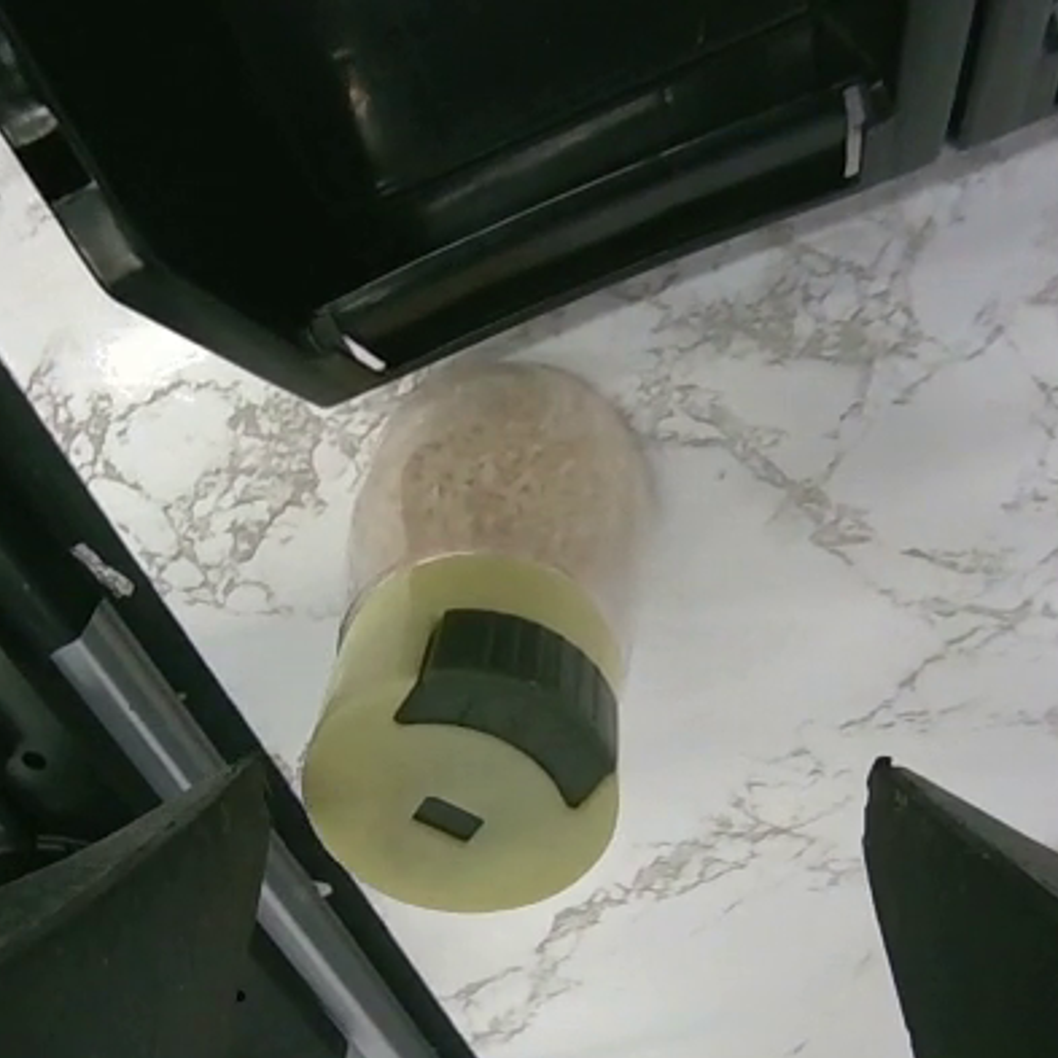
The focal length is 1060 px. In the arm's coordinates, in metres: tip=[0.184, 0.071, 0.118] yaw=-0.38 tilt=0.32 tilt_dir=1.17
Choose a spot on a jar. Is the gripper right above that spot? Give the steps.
Jar: at (459, 779)
Spot straight below the gripper: (563, 785)
Offset right in the image ≈ -0.015 m
Offset up in the image ≈ 0.002 m
Image right, in the arm's axes = (cos(yaw), sin(yaw)) = (cos(-0.38), sin(-0.38)) = (0.929, -0.371)
Image up, in the arm's axes = (-sin(yaw), cos(yaw)) = (0.371, 0.929)
Move = offset right × image right + offset up × image up = -0.015 × (0.929, -0.371) + 0.002 × (0.371, 0.929) = (-0.013, 0.007) m
Goal = tip + move = (0.184, 0.071) + (-0.013, 0.007) = (0.171, 0.078) m
Distance to move = √((-0.013)² + 0.007²) = 0.015 m
Lined up (within 0.02 m)? 0.015 < 0.02, so yes
